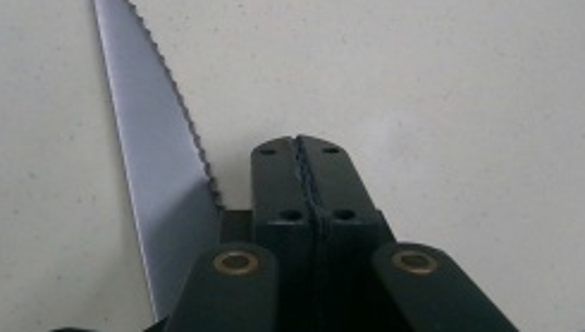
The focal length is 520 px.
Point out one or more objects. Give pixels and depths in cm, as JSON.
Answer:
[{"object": "serrated knife", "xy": [151, 142], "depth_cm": 9.9}]

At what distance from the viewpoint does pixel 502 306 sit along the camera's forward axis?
0.424ft

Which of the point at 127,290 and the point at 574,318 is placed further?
the point at 574,318

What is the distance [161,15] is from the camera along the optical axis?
0.114 m

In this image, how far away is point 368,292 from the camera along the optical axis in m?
0.077

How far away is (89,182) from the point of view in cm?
10.0

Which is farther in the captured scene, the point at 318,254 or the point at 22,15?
the point at 22,15

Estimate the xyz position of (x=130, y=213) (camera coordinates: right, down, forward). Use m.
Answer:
(-0.031, 0.009, 0.098)

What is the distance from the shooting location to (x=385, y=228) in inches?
3.29

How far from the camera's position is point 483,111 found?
14.1 centimetres

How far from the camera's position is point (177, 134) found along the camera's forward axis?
101 mm

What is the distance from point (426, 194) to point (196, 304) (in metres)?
0.079

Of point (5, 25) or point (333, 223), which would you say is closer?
point (333, 223)

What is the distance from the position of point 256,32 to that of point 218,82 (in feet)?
0.053

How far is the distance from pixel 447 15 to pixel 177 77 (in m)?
0.076

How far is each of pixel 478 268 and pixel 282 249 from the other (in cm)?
7.0

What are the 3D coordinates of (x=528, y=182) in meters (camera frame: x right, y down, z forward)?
(0.062, 0.005, 0.142)

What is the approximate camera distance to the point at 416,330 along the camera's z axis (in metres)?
0.060
